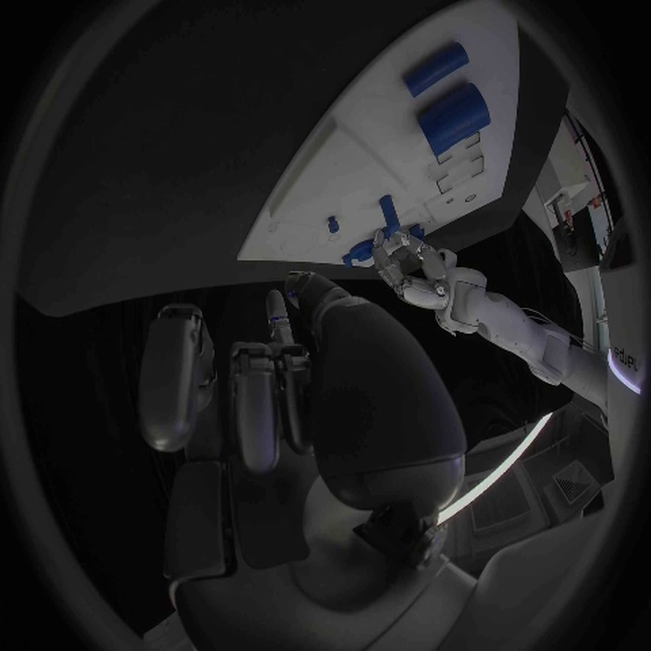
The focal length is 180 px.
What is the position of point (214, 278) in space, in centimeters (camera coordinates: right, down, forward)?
(-19.1, -6.7, 29.3)

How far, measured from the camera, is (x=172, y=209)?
0.13m

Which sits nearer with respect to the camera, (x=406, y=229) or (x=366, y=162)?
(x=366, y=162)

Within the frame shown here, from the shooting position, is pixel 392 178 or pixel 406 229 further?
pixel 406 229

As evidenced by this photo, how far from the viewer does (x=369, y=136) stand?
0.13 meters

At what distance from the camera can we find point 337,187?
0.16 m

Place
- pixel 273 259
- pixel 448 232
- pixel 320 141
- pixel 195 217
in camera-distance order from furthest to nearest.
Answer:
1. pixel 448 232
2. pixel 273 259
3. pixel 195 217
4. pixel 320 141

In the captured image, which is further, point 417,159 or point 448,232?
point 448,232

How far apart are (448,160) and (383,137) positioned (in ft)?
0.29

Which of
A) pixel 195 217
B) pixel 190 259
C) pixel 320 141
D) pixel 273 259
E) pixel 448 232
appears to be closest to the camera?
pixel 320 141

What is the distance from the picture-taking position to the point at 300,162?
5.24 inches

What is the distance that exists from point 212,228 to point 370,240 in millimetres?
282

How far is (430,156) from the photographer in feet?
0.50

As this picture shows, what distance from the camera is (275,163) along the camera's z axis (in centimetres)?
13.8

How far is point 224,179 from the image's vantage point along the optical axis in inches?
5.18

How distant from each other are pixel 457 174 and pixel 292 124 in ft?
0.66

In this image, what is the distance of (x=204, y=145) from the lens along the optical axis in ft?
0.31

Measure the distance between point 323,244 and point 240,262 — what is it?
144mm

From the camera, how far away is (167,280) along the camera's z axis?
227 mm

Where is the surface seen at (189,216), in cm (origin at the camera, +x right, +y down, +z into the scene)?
(-13.8, -9.1, 14.9)

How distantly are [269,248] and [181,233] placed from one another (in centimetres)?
13.0

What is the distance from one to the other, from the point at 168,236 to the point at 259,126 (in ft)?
0.48

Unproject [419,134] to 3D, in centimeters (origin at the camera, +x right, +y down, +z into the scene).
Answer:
(9.6, -14.9, 12.5)
